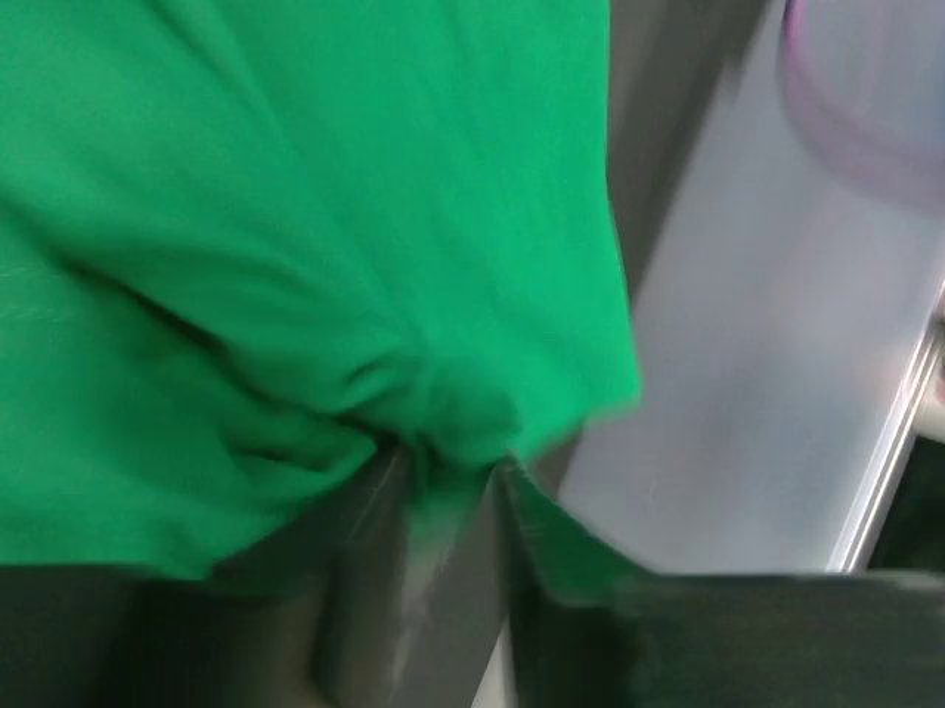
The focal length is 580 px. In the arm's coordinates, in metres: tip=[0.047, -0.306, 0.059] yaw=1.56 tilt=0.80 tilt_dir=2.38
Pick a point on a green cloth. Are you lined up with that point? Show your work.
Green cloth: at (297, 221)
Where the gripper would land if it went straight down: (421, 435)
Error right in the picture ~ -0.027 m
Error up in the picture ~ 0.058 m
Picture right, in the arm's axes = (cos(yaw), sin(yaw)) = (cos(1.56), sin(1.56)) = (0.011, 1.000)
Picture up, in the arm's axes = (-sin(yaw), cos(yaw)) = (-1.000, 0.011)
Move = error right * picture right + error up * picture up = -0.027 * (0.011, 1.000) + 0.058 * (-1.000, 0.011) = (-0.058, -0.026) m
Goal = tip + move = (0.047, -0.306) + (-0.058, -0.026) = (-0.011, -0.332) m
Length of the move = sqrt((-0.058)**2 + (-0.026)**2) = 0.064 m
Lined up (within 0.02 m)? 0.064 >= 0.02, so no
